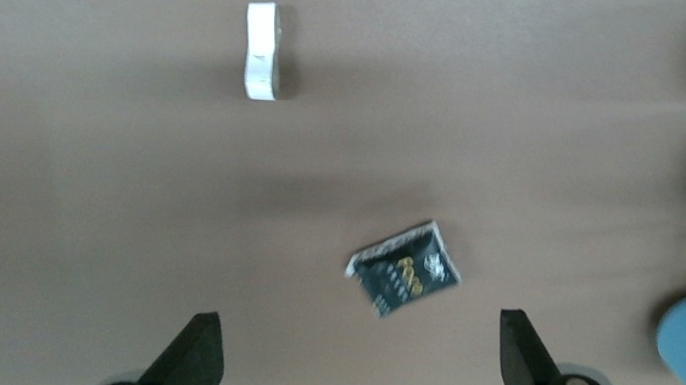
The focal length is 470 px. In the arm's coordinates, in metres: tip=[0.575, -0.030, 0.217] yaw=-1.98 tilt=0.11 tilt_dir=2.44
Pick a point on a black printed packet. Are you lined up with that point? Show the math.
Black printed packet: at (407, 267)
Going straight down, the gripper lands at: (385, 163)
Gap right in the image ~ 0.017 m
Gap up in the image ~ -0.078 m
Image right, in the arm's axes = (cos(yaw), sin(yaw)) = (cos(-1.98), sin(-1.98)) = (-0.398, -0.917)
Image up, in the arm's axes = (-sin(yaw), cos(yaw)) = (0.917, -0.398)
Move = gap right * image right + gap up * image up = 0.017 * (-0.398, -0.917) + (-0.078) * (0.917, -0.398) = (-0.078, 0.015) m
Target = tip + move = (0.575, -0.030) + (-0.078, 0.015) = (0.497, -0.015) m
Distance to move = sqrt((-0.078)**2 + 0.015**2) = 0.079 m
Lined up (within 0.02 m)? 0.079 >= 0.02, so no
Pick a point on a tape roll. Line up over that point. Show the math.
Tape roll: at (261, 73)
Going straight down, the gripper lands at: (385, 163)
Gap right in the image ~ -0.091 m
Gap up in the image ~ 0.073 m
Image right, in the arm's axes = (cos(yaw), sin(yaw)) = (cos(-1.98), sin(-1.98)) = (-0.398, -0.917)
Image up, in the arm's axes = (-sin(yaw), cos(yaw)) = (0.917, -0.398)
Move = gap right * image right + gap up * image up = -0.091 * (-0.398, -0.917) + 0.073 * (0.917, -0.398) = (0.103, 0.054) m
Target = tip + move = (0.575, -0.030) + (0.103, 0.054) = (0.678, 0.024) m
Distance to move = sqrt(0.103**2 + 0.054**2) = 0.116 m
Lined up before the move (within 0.02 m)? 0.116 >= 0.02, so no
